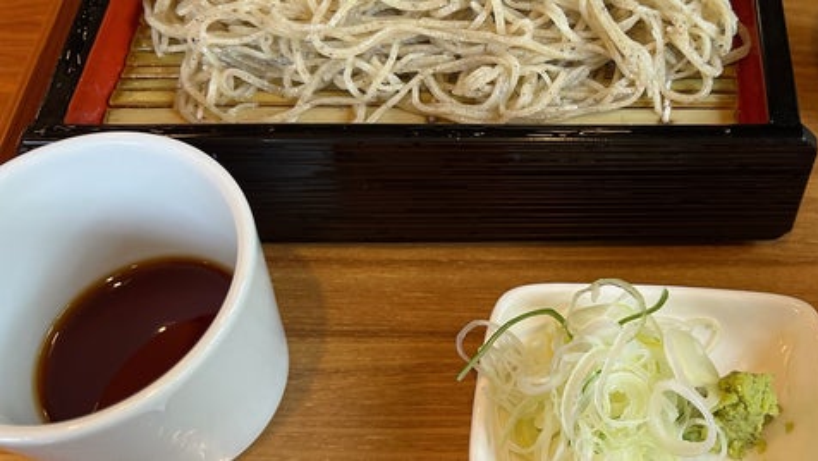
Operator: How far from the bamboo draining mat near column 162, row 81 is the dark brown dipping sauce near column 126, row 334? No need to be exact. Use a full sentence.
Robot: The actual distance between the dark brown dipping sauce near column 126, row 334 and the bamboo draining mat near column 162, row 81 is close to 8 cm.
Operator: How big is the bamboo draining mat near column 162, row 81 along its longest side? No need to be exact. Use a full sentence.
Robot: Judging from the image, the bamboo draining mat near column 162, row 81 is about 18 cm long.
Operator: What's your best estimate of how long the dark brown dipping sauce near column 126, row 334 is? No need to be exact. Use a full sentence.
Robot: The estimate for the length of the dark brown dipping sauce near column 126, row 334 is 6 cm.
